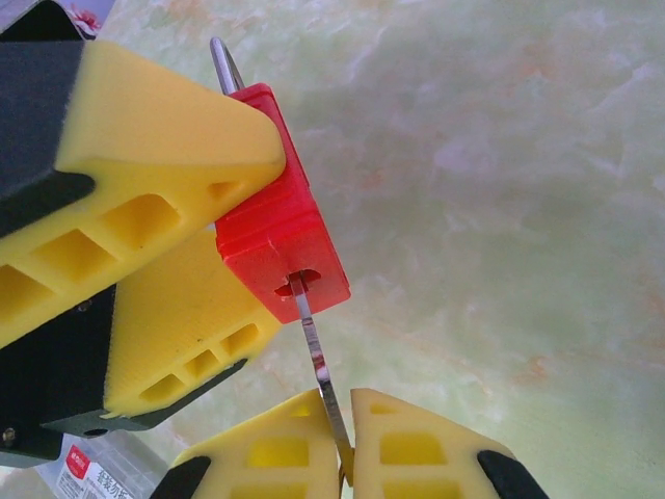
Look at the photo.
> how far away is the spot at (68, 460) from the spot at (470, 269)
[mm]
around 270 mm
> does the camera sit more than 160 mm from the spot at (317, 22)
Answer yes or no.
yes
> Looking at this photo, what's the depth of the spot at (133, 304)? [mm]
around 111 mm
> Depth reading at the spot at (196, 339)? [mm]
around 103 mm
